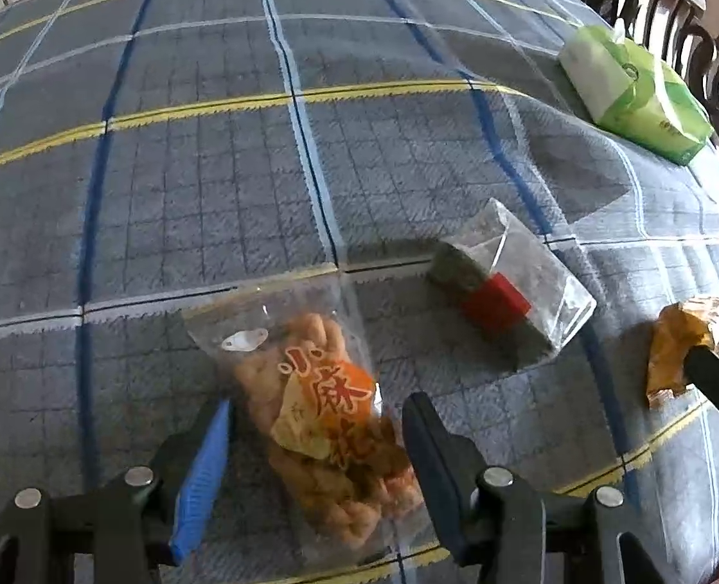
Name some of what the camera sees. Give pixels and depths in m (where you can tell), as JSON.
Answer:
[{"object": "green tissue pack", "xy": [637, 92]}, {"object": "red label", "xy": [506, 292], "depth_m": 0.133}]

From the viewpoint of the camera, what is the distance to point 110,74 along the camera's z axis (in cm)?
18.4

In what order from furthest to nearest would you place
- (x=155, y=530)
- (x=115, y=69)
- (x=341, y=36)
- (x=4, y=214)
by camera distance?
(x=341, y=36)
(x=115, y=69)
(x=4, y=214)
(x=155, y=530)

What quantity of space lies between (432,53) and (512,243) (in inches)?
7.06

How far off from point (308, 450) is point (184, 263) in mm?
87

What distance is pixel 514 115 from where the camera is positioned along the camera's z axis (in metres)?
0.205

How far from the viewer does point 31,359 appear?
0.370 feet

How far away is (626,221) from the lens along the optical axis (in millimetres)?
202

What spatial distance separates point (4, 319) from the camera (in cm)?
11.6

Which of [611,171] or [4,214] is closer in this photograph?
[4,214]

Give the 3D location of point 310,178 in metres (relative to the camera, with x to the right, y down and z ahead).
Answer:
(-0.021, -0.051, 0.171)

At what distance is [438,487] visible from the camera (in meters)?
0.080

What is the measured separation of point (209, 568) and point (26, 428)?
0.086 metres

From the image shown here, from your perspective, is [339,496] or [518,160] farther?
[518,160]

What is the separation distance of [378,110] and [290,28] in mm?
106

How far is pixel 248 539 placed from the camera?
10.6 cm

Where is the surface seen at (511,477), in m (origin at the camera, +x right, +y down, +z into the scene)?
(0.035, 0.041, 0.078)

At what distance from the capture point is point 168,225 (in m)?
0.148
